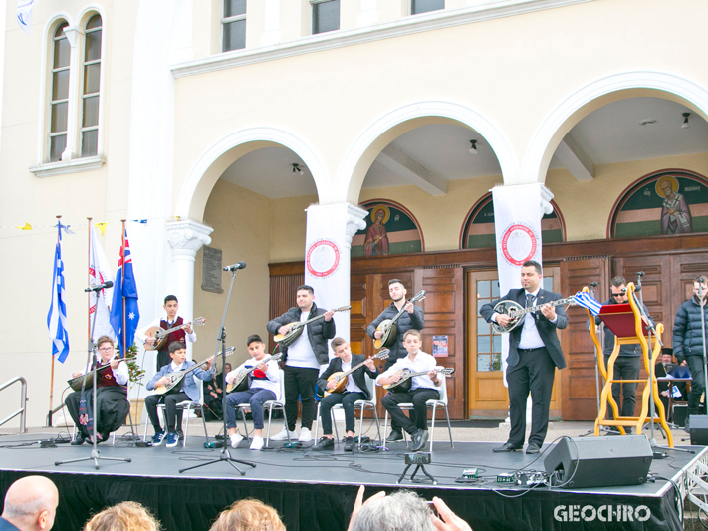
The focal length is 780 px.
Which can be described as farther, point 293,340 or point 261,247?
point 261,247

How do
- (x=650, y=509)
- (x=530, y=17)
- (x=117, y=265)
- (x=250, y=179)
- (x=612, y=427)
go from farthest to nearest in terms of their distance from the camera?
(x=250, y=179), (x=117, y=265), (x=530, y=17), (x=612, y=427), (x=650, y=509)

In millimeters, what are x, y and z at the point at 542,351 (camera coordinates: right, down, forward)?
(1571, 715, 6481)

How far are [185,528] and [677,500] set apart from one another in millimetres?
3199

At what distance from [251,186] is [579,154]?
18.6 feet

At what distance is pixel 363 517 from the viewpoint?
228 cm

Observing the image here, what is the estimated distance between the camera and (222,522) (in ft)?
8.29

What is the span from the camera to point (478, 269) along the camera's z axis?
12.6 m

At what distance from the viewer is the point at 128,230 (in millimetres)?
11102

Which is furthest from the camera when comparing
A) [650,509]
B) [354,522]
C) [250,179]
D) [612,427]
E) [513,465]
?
[250,179]

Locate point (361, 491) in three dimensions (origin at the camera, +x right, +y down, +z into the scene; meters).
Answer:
(0.03, 0.91, 3.12)

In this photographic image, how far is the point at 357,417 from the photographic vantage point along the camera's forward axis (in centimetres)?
1225

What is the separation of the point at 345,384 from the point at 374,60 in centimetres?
469

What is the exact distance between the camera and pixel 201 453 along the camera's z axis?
702 cm

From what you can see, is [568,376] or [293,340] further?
[568,376]

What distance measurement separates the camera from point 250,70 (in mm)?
10968

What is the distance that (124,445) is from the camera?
8003 millimetres

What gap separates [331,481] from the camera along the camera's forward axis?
4951mm

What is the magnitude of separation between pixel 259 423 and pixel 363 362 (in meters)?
1.21

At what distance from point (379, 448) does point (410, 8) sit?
6.04 m

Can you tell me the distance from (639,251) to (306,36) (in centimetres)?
576

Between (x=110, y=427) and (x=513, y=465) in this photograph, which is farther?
(x=110, y=427)

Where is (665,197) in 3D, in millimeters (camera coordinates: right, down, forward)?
(4648, -1010, 11565)
